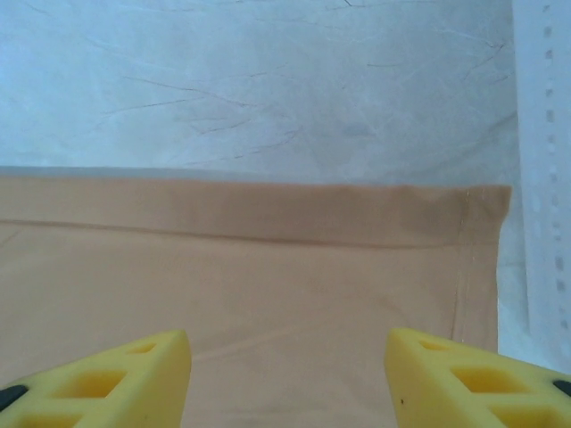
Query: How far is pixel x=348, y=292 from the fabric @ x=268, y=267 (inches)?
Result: Best guess: 1.5 inches.
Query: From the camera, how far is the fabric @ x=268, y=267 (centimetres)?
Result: Estimated at 15.8 centimetres.
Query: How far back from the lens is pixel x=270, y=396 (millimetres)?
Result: 157 millimetres, roughly.
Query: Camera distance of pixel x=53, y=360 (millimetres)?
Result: The camera is 154 millimetres from pixel x=53, y=360.
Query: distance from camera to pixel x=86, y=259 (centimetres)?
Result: 15.5 centimetres, roughly.
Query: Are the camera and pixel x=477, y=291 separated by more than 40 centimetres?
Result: no
